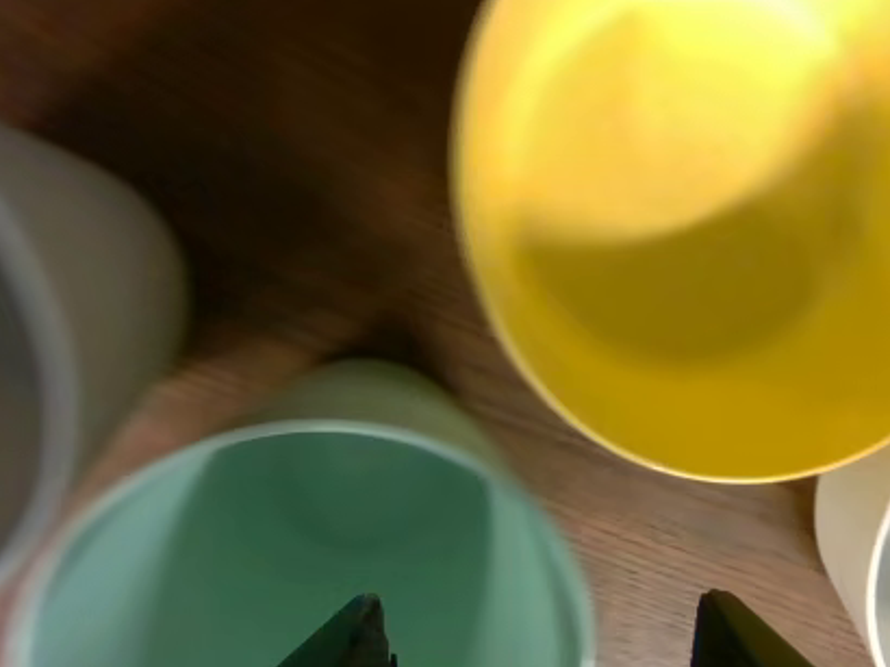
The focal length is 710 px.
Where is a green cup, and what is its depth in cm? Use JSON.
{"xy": [357, 498], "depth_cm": 17.8}
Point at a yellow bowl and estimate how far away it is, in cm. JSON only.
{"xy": [760, 159], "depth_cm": 17.5}
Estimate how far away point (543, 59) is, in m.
0.152
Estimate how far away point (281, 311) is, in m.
0.168
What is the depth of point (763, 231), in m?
0.178
